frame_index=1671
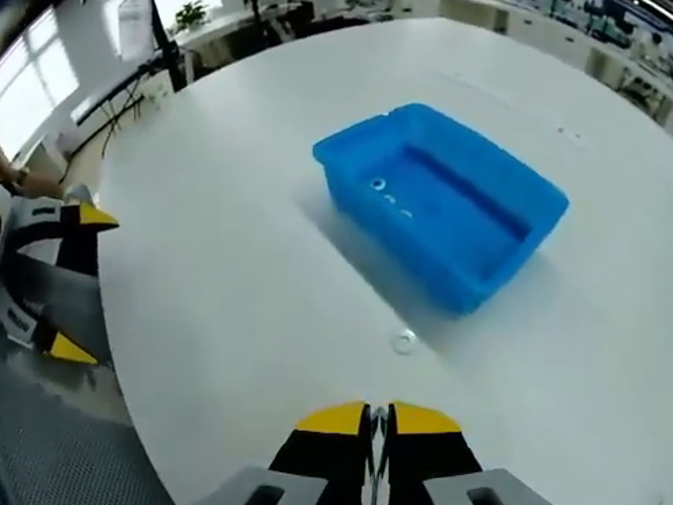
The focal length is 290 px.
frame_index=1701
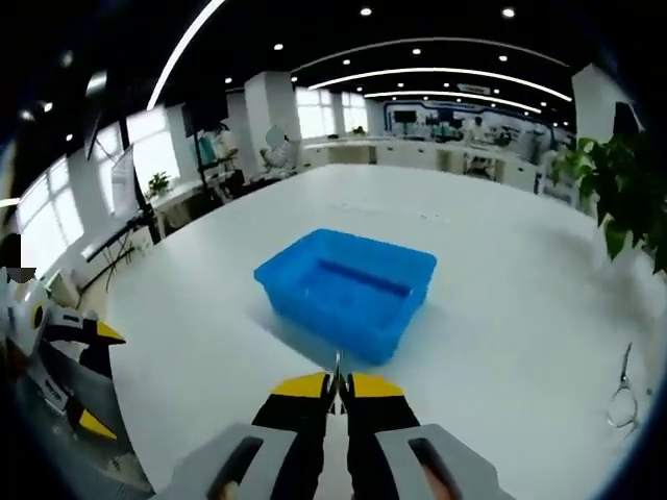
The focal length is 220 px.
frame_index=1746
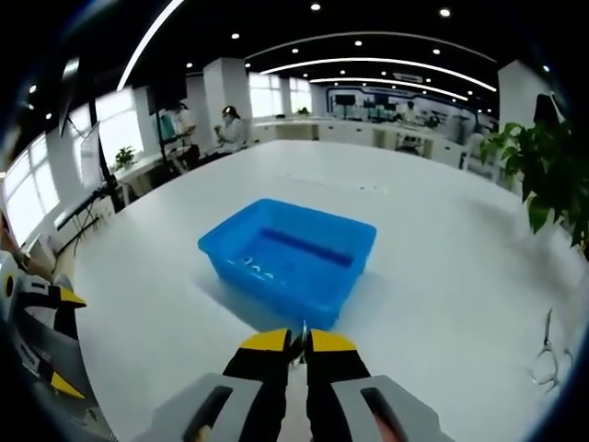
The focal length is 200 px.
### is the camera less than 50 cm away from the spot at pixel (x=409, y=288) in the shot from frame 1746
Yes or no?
yes

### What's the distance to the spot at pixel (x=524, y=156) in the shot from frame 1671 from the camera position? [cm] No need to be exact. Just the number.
26

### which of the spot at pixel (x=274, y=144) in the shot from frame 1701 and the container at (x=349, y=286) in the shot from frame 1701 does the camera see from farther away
spot at pixel (x=274, y=144) in the shot from frame 1701

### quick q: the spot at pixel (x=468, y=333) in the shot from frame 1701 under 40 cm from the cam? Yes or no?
yes

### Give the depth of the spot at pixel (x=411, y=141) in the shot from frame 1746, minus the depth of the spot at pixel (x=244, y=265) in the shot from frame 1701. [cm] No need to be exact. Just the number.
282

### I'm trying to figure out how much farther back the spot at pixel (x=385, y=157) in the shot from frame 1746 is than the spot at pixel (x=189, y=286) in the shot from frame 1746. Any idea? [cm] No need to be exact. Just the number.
45

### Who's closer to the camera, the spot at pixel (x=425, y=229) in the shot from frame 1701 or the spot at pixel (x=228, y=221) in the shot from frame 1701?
spot at pixel (x=425, y=229) in the shot from frame 1701

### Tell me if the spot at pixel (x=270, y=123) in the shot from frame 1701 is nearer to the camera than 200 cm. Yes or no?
no

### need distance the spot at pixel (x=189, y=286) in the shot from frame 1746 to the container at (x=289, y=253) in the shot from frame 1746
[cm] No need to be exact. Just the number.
14

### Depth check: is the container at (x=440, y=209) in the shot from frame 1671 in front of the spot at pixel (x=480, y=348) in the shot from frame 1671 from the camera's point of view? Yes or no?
no

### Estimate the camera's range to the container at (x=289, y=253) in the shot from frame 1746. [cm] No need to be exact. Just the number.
25

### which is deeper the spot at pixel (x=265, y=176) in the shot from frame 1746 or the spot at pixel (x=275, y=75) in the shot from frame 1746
spot at pixel (x=275, y=75) in the shot from frame 1746

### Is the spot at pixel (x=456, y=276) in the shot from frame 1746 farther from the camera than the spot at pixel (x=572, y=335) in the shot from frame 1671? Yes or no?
yes

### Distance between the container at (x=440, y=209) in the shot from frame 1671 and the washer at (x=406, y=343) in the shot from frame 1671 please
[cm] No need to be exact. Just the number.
12

